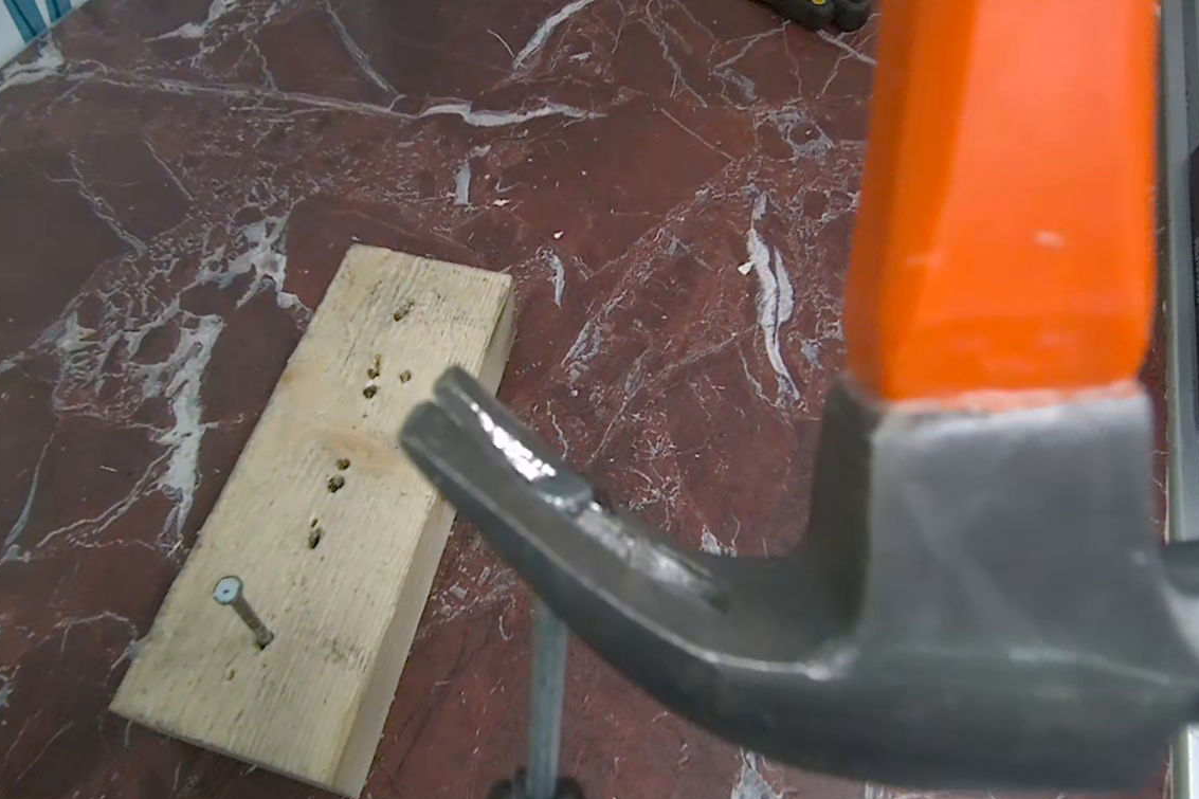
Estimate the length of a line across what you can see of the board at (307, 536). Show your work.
Actual size ≈ 20.0 cm
Edge pixels: (233, 756), (403, 253)
Apparent size = √((403 - 233)² + (756 - 253)²) = 531 px
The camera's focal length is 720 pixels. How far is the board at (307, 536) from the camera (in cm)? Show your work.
Distance = focal length × actual size / apparent size = 720 × 20.0 / 531 = 27.1 cm
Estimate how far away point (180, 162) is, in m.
0.427
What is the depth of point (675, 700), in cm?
7.2
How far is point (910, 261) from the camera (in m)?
0.062
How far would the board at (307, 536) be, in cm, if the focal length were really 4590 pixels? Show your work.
Distance = focal length × actual size / apparent size = 4590 × 20.0 / 531 = 172.9 cm
